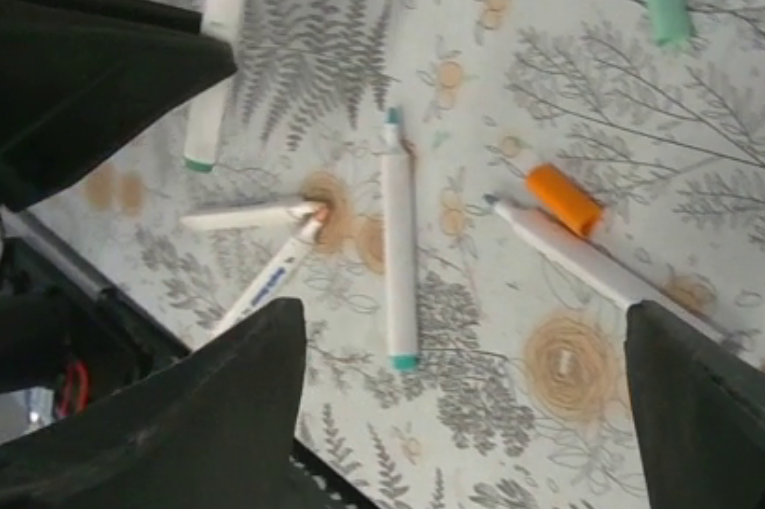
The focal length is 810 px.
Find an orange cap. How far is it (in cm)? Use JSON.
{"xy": [564, 202], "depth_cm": 29.5}
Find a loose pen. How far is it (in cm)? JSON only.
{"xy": [605, 273], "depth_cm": 28.5}
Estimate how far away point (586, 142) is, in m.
0.297
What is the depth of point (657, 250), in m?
0.281
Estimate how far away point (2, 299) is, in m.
0.503
